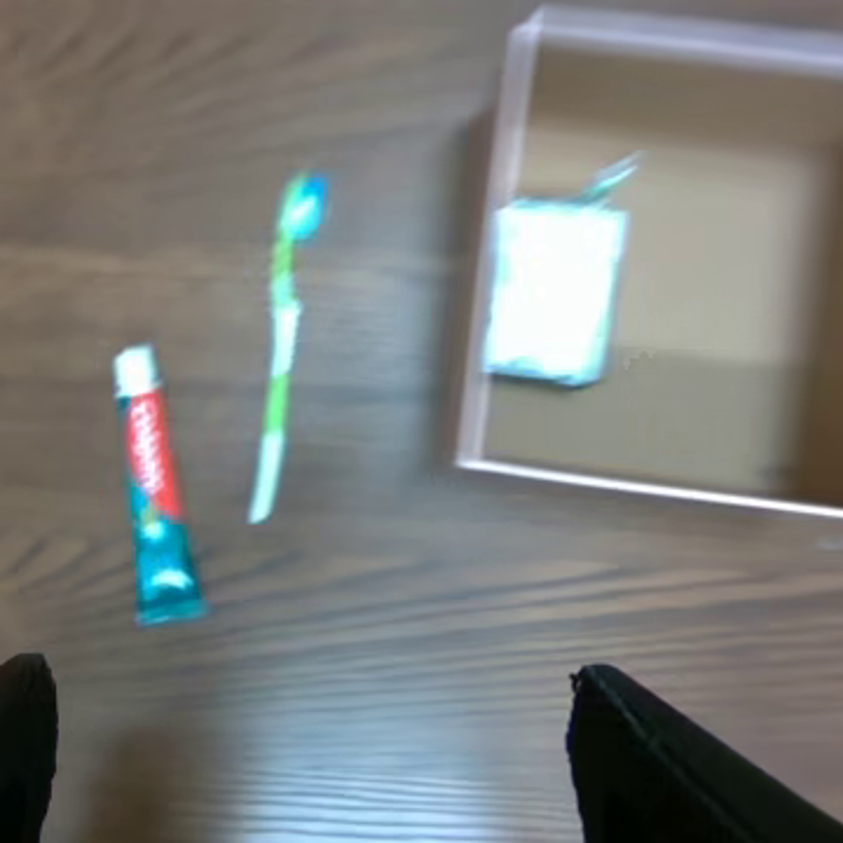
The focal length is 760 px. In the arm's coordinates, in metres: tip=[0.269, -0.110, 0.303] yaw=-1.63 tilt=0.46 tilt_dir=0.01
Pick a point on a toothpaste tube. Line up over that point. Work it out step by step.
Toothpaste tube: at (169, 598)
Going straight down, the gripper lands at: (339, 487)
Offset right in the picture ≈ -0.090 m
Offset up in the picture ≈ -0.059 m
Picture right, in the arm's axes = (cos(yaw), sin(yaw)) = (cos(-1.63), sin(-1.63)) = (-0.059, -0.998)
Picture up, in the arm's axes = (-sin(yaw), cos(yaw)) = (0.998, -0.059)
Move = offset right × picture right + offset up × picture up = -0.090 × (-0.059, -0.998) + (-0.059) × (0.998, -0.059) = (-0.054, 0.093) m
Target = tip + move = (0.269, -0.110) + (-0.054, 0.093) = (0.215, -0.017) m
Distance to move = √((-0.054)² + 0.093²) = 0.108 m
Lined up before moving (within 0.02 m)? 0.108 ≥ 0.02, so no
